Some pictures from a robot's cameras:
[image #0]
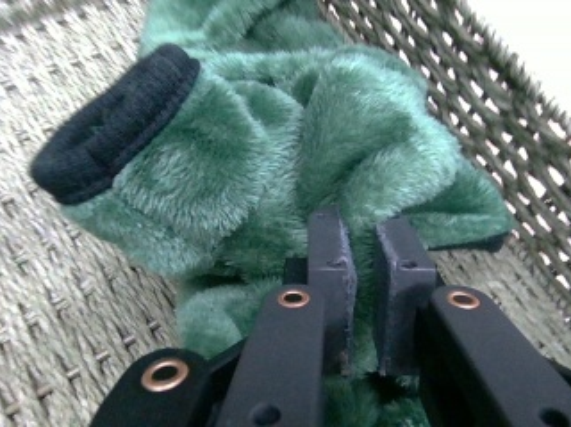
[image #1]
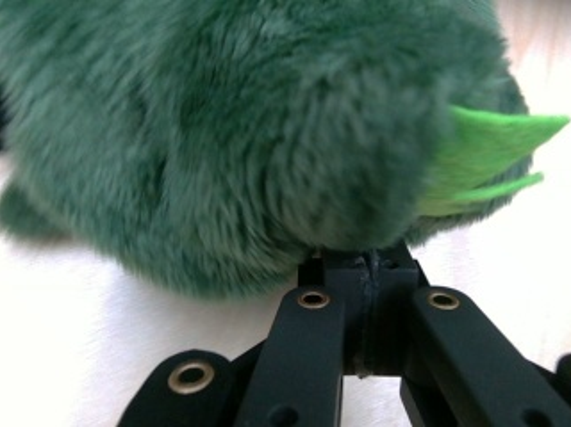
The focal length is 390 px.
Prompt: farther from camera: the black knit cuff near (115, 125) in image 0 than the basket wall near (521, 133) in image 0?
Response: no

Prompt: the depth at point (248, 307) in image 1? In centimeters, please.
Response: roughly 11.8 cm

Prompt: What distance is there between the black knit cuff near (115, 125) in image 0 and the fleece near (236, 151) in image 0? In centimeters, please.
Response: roughly 3.1 cm

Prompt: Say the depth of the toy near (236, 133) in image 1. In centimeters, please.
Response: roughly 7.9 cm

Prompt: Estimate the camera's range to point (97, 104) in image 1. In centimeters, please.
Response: roughly 8.7 cm

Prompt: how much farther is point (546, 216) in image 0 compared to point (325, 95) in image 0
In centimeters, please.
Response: roughly 3.2 cm

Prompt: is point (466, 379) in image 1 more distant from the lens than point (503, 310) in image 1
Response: no

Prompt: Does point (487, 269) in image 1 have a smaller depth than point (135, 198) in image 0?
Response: no

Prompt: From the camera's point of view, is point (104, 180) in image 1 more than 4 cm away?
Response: yes

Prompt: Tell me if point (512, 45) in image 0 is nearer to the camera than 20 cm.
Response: yes

